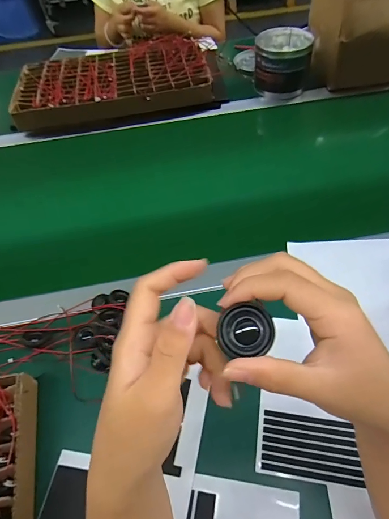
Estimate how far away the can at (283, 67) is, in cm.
76.6
